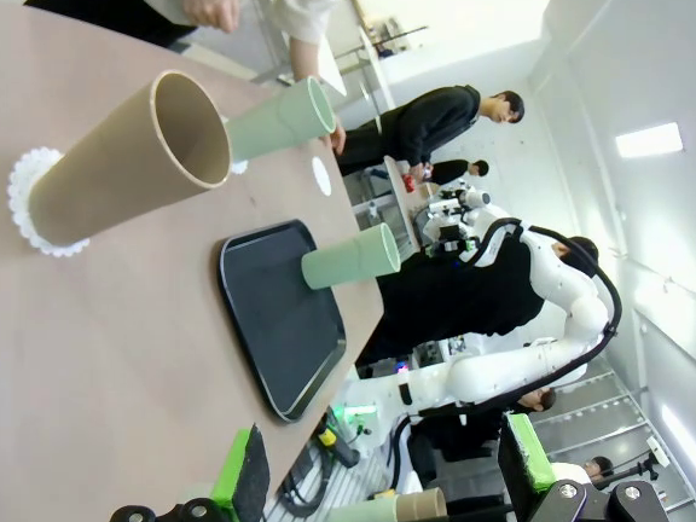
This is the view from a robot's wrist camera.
In camera coordinates, point (383, 35) has a depth of 4206mm.
Point (422, 40) has a depth from the camera of 4096mm.
Looking through the camera, point (91, 267) is about 341mm away.
